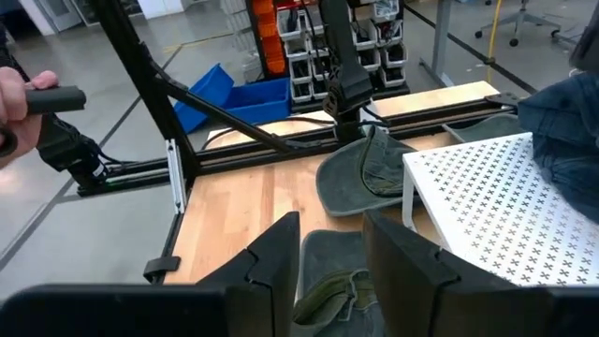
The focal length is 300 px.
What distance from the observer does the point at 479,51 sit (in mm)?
2760

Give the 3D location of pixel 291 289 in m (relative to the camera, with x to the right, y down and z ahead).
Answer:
(-0.002, 0.032, 0.082)

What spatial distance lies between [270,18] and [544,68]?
7.149 ft

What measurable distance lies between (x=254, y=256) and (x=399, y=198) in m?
0.443

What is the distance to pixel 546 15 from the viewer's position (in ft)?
9.432

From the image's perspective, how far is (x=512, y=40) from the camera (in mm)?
2727

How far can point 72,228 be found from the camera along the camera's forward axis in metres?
1.867

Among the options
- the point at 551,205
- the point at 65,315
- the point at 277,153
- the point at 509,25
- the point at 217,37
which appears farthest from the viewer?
the point at 217,37

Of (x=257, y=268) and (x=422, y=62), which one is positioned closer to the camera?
(x=257, y=268)

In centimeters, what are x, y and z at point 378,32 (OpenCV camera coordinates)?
(52.7, -93.4, 203.1)

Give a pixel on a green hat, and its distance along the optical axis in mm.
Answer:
(333, 271), 429 mm

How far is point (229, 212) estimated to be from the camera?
58.6 cm

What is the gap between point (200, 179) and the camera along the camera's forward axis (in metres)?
0.679

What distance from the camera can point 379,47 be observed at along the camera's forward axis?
210.1 centimetres

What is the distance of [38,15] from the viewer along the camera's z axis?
5266mm

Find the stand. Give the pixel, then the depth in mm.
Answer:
(495, 202), 329 mm

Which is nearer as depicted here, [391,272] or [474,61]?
[391,272]

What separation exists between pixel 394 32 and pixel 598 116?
196.2 cm

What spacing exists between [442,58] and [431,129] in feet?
7.337
